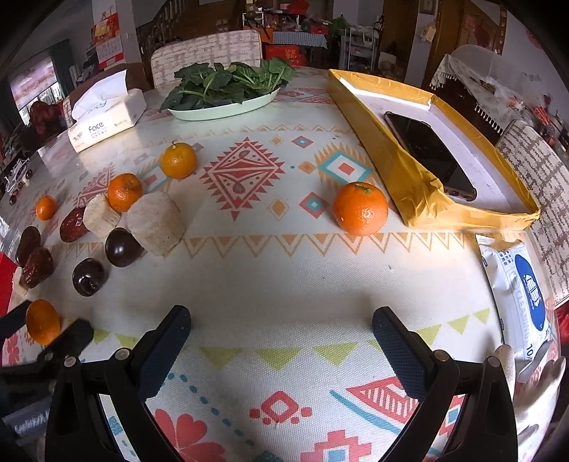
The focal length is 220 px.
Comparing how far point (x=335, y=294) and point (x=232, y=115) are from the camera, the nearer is point (x=335, y=294).
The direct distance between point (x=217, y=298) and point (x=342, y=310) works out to 6.9 cm.
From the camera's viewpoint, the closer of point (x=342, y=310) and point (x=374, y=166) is point (x=342, y=310).
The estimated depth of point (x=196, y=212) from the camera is 15.0 cm.
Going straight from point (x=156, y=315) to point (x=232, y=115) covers 23.9 cm.
